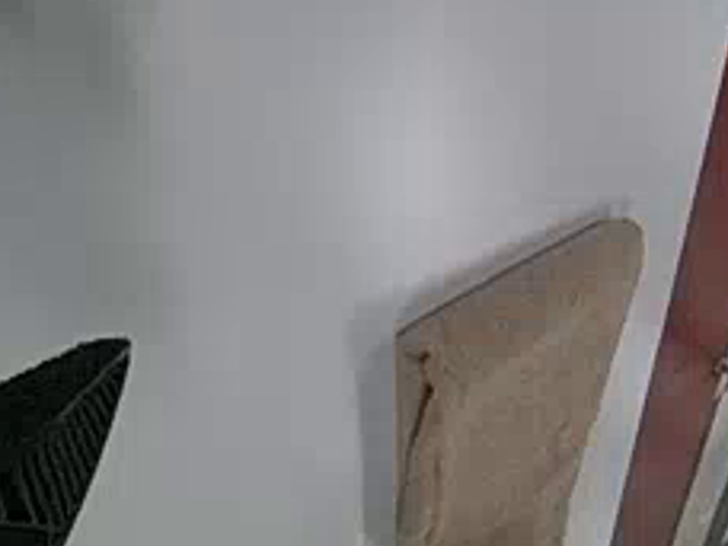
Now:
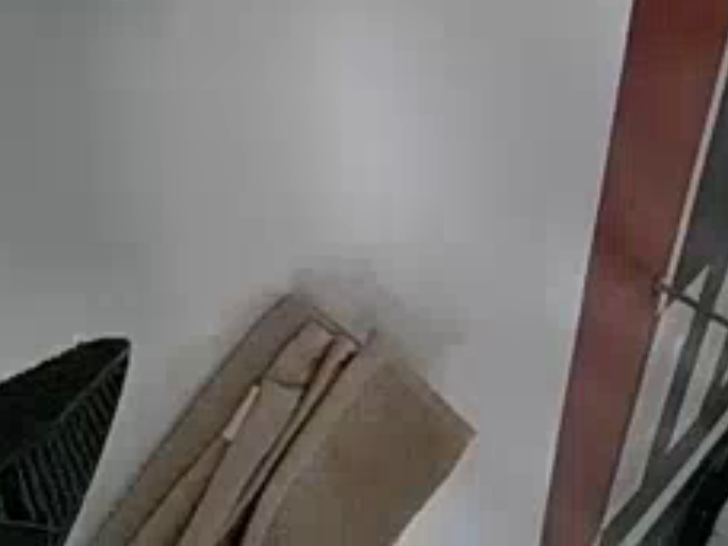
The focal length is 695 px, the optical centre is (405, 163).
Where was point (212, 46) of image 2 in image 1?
[268, 165]
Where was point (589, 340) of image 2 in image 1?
[643, 419]
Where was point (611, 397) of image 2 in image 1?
[664, 481]
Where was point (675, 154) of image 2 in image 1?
out of view
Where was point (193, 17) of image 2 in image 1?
[250, 137]
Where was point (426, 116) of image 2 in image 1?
[490, 230]
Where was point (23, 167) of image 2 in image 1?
[60, 293]
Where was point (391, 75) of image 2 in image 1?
[456, 189]
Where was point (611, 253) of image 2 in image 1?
[671, 330]
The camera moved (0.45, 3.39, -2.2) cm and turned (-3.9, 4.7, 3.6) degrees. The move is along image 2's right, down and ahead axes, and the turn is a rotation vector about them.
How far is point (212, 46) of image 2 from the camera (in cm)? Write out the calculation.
In image 1: (268, 165)
Lens distortion: small
With the camera's turn undone = (268, 165) rotated by (3.9, -4.7, -3.6) degrees = (206, 128)
Shift in y = 128 − 46 = 82 px
Pixels from centre = 128 − 163 = -35 px
Depth = (focal length × move down − pixels from centre × move ahead) ÷ shift = (695 × 3.39 − (-35) × (-2.2)) ÷ 82 = (2356.05 − 77) ÷ 82 = 2279.05 ÷ 82 = 27.8 cm
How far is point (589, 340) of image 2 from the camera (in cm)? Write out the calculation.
In image 1: (643, 419)
Lens distortion: small
With the camera's turn undone = (643, 419) rotated by (3.9, -4.7, -3.6) degrees = (590, 348)
Shift in y = 348 − 340 = 8 px, too small to triangulate
Depth by eye ≈ 310.2 cm
